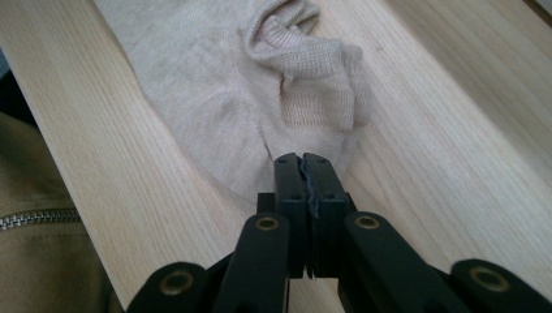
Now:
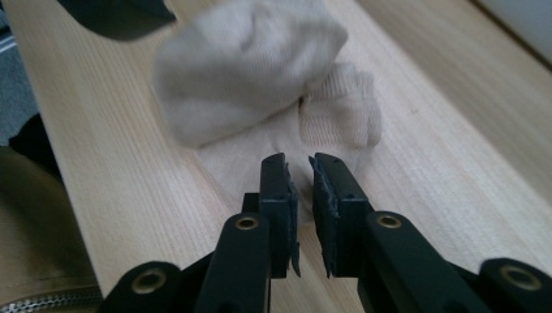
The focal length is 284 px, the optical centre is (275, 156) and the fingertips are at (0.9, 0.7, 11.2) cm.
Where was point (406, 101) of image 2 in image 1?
[372, 39]
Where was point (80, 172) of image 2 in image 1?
[56, 126]
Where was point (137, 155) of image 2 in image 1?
[110, 108]
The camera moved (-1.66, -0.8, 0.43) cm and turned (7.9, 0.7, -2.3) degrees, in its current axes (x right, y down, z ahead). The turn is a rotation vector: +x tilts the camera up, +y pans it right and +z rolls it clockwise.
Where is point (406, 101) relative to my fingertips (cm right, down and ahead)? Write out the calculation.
Same point in image 1: (372, 39)
Lens distortion: small
Without the rotation = (372, 39) rotated by (-7.9, -0.7, 2.3) degrees = (368, 87)
Disparity in x = 368 − 406 = -38 px
Pixels from centre = 368 − 275 = 93 px
Depth = (focal length × move right − pixels from centre × move ahead) ÷ disparity = (284 × (-1.66) − 93 × 0.43) ÷ (-38) = (-471.44 − 39.99) ÷ (-38) = -511.43 ÷ (-38) = 13.5 cm
Right of the camera = (x − centre x) × depth ÷ focal length = (406 − 275) × 13.5 ÷ 284 = 6.2 cm
Down from the camera = (y − centre y) × depth ÷ focal length = (101 − 156) × 13.5 ÷ 284 = -2.6 cm
Offset = (right, down, depth) − fingertips = (6.2, -2.6, 13.5) − (0.9, 0.7, 11.2) = (5.3, -3.3, 2.3) cm
Between the fingers? no
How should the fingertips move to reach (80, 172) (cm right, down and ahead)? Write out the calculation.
Same point in image 1: (56, 126)
Lens distortion: small
Without the rotation = (56, 126) rotated by (-7.9, -0.7, 2.3) degrees = (53, 156)
Disparity in x = 53 − 80 = -27 px
Pixels from centre = 53 − 275 = -222 px
Depth = (focal length × move right − pixels from centre × move ahead) ÷ disparity = (284 × (-1.66) − (-222) × 0.43) ÷ (-27) = (-471.44 − (-95.46)) ÷ (-27) = -375.98 ÷ (-27) = 13.9 cm
Right of the camera ≈ -9.7 cm
Down from the camera ≈ 0.8 cm
Offset = (right, down, depth) − fingertips = (-9.7, 0.8, 13.9) − (0.9, 0.7, 11.2) = (-10.6, 0.1, 2.7) cm
Between the fingers? no
